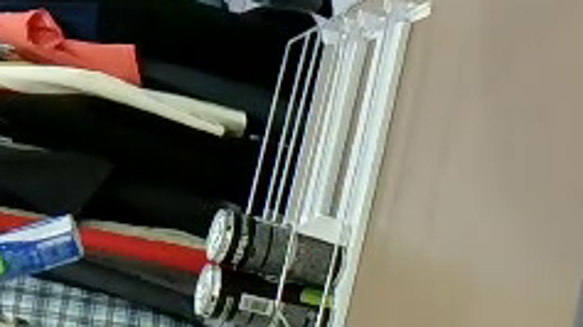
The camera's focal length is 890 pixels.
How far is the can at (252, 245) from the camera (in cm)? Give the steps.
True size ≈ 13.5 cm
Edge pixels: (209, 229), (331, 274)
Size in the image = √((331 − 209)² + (274 − 229)²) = 130 px
Depth = focal length × true size ÷ size in the image = 890 × 13.5 ÷ 130 = 92.4 cm
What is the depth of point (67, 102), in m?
1.479
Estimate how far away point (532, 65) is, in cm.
68.1
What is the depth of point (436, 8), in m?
0.878
